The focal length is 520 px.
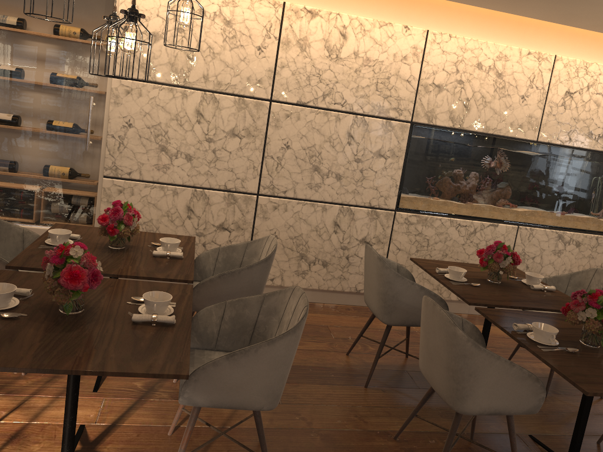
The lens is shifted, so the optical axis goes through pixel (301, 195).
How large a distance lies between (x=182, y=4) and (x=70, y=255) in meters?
1.30

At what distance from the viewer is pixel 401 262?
4.76 metres

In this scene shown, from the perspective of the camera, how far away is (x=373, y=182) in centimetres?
457

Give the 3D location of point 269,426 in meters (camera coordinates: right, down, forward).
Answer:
(-0.17, 1.22, 2.76)

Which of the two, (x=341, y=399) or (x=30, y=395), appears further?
(x=341, y=399)

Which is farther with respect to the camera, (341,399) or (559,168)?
(559,168)

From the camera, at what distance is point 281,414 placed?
9.49 feet

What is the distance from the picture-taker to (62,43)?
3.96 metres

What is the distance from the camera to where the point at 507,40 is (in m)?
4.60

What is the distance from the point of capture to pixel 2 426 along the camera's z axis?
8.03 ft

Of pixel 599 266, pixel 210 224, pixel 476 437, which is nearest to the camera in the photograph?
pixel 476 437

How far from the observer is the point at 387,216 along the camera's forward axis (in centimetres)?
466

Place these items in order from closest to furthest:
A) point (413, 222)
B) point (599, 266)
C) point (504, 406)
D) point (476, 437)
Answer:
1. point (504, 406)
2. point (476, 437)
3. point (413, 222)
4. point (599, 266)

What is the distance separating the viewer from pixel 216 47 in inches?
163

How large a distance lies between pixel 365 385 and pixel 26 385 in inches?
77.5

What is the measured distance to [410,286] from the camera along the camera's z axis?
127 inches

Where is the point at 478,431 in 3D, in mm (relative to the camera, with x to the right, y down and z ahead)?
(1024, 1364, 3018)

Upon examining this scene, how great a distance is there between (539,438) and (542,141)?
2737mm

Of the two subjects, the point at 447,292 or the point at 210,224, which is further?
the point at 447,292

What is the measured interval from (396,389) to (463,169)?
86.6 inches

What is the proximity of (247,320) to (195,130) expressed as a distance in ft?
6.95

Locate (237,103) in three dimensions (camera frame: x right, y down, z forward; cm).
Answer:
(-52, -75, 424)

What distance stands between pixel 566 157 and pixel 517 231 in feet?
2.70
